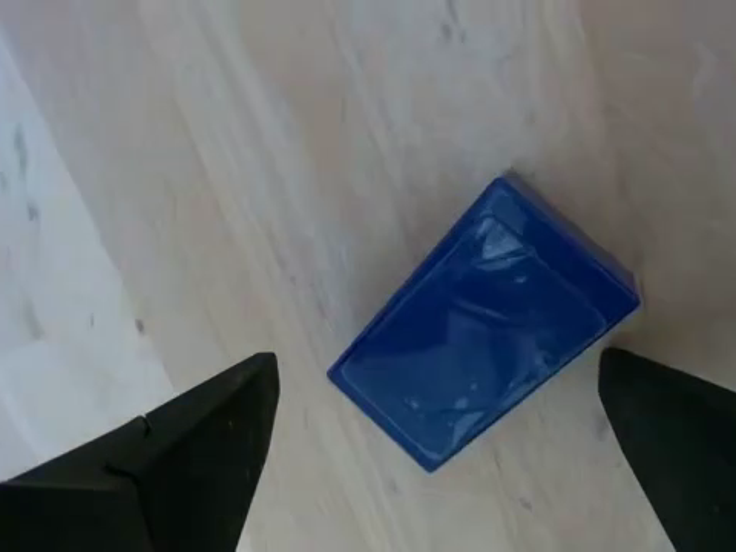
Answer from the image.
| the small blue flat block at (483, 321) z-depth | 9 cm |
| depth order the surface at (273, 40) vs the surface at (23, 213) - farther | The surface at (23, 213) |
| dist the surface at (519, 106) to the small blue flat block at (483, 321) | 4 cm |
